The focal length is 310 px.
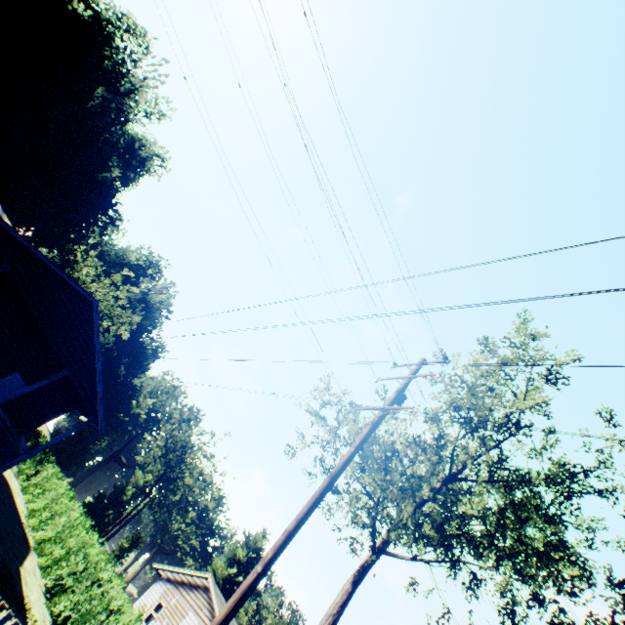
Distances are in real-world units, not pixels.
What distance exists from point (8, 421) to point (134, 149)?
53.3 metres

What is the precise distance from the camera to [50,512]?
826 inches

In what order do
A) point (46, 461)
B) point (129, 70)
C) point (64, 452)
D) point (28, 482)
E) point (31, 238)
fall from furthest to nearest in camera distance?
point (64, 452)
point (31, 238)
point (129, 70)
point (46, 461)
point (28, 482)

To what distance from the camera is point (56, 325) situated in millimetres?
13977

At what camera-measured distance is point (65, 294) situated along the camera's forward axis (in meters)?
14.3

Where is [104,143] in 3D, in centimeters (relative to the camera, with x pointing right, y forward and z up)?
(-2727, 4088, 2216)

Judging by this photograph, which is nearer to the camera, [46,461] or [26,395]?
[26,395]

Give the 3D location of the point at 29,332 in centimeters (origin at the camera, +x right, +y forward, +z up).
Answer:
(-1542, 1705, -109)

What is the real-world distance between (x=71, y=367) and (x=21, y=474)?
24.0m

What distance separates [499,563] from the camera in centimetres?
1591

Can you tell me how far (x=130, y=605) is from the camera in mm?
12188

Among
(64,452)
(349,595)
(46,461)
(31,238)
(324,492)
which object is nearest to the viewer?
(324,492)

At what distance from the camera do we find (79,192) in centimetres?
4653

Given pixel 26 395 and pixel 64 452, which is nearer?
pixel 26 395

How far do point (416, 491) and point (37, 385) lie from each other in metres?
16.5

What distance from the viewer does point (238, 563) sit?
2388 inches

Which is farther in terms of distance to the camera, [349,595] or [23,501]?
[23,501]

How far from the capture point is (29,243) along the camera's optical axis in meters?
13.1

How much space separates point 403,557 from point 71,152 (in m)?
52.1

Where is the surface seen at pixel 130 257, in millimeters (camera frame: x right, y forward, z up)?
(-40214, 69000, 12183)

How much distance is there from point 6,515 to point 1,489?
3.42 m

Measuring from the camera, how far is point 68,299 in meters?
14.4

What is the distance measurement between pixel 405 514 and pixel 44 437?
151ft
